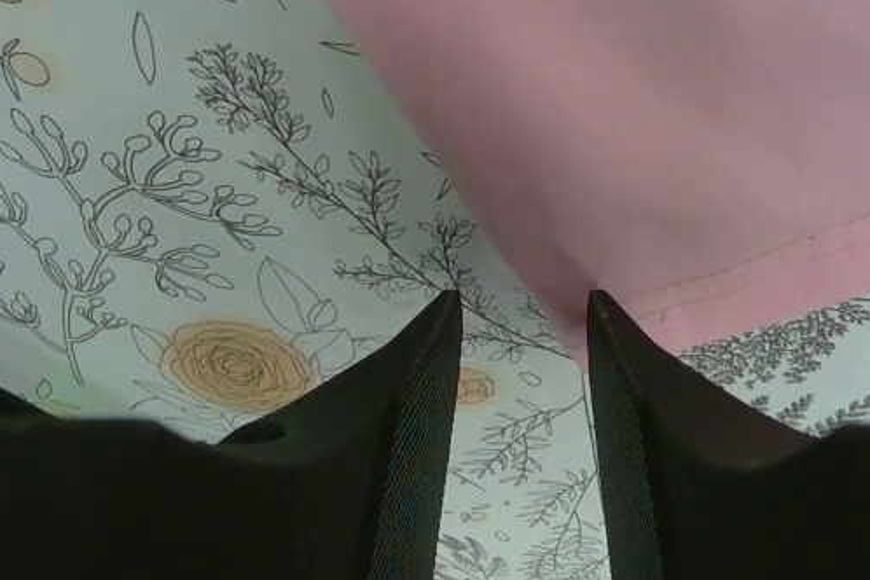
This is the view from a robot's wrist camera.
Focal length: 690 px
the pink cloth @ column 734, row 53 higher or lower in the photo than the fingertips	Higher.
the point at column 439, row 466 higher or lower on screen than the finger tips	Lower.
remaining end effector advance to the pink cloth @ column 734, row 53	16 millimeters.
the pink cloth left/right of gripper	Right.
